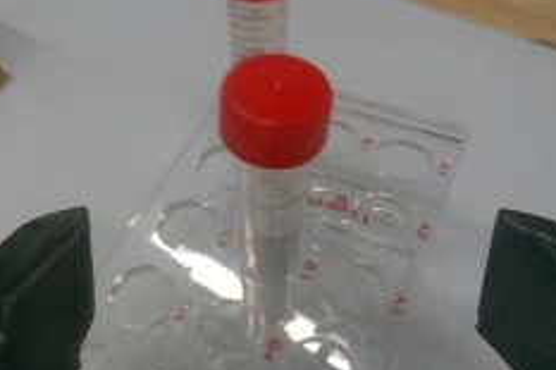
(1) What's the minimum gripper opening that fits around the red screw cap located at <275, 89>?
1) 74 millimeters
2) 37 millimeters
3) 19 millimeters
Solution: 3) 19 millimeters
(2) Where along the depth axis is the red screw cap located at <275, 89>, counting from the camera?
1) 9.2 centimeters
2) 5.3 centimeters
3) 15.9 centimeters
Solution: 1) 9.2 centimeters
